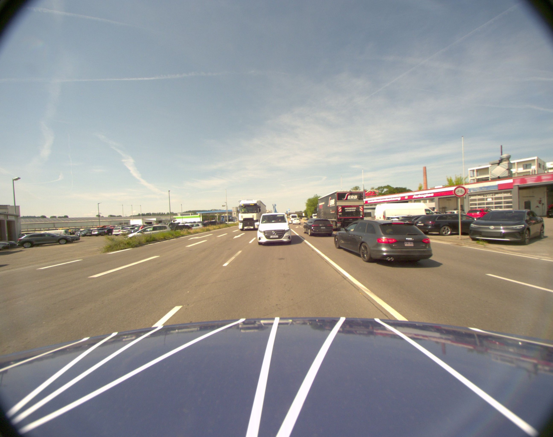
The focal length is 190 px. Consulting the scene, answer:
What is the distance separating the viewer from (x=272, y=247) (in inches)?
426

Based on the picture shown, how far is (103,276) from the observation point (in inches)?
250

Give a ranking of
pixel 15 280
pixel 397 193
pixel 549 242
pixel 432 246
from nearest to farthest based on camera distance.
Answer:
pixel 432 246
pixel 15 280
pixel 549 242
pixel 397 193

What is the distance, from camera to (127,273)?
6.58 meters

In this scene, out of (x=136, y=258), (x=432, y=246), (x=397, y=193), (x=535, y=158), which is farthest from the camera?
(x=535, y=158)

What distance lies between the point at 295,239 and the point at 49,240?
2894cm

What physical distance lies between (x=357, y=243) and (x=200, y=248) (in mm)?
8948

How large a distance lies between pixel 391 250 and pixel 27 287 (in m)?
9.97

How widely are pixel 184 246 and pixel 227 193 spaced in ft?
99.0

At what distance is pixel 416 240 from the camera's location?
16.1 ft

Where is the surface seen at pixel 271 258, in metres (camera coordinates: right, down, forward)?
(-0.25, 1.56, 7.90)

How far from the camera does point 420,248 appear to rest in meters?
4.79

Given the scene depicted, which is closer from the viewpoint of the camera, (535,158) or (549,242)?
(549,242)

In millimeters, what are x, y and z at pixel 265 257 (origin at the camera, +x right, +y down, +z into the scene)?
(-525, 1556, 8177)

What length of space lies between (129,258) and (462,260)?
1411 centimetres

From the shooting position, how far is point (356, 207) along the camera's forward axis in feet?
56.0

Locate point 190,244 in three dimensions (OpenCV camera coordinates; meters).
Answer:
(-6.06, 1.66, 13.55)

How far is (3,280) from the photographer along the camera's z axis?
637 cm

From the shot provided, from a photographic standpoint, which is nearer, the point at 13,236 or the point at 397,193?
the point at 13,236

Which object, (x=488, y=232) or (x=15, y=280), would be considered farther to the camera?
(x=488, y=232)

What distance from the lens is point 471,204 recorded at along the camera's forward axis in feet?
92.3

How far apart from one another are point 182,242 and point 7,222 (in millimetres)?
31045

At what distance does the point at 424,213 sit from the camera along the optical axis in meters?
20.2
